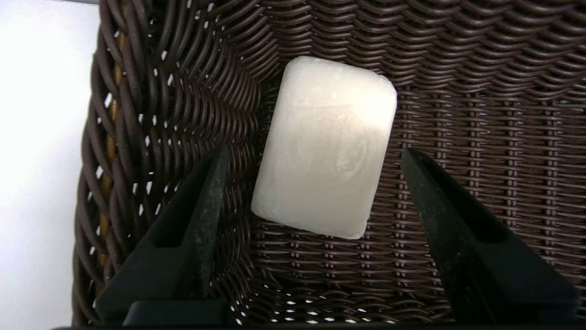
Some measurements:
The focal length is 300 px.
how far away is the surface at (377, 233) from the camera in this shot
Give it in centimetres. Just the number. 18.1
Which is nearest the camera out of the surface at (154, 98) and the white soap-like block seen at (326, 146)? surface at (154, 98)
How far does the surface at (221, 43) lie from the point of view of this shot, in centimetres? Just the number. 13.5
How far back from the lens is the surface at (60, 123), in centimetres? Just the number. 20.9
Can you tell me whether the surface at (227, 74) or the surface at (468, 265) is closer to the camera? surface at (468, 265)
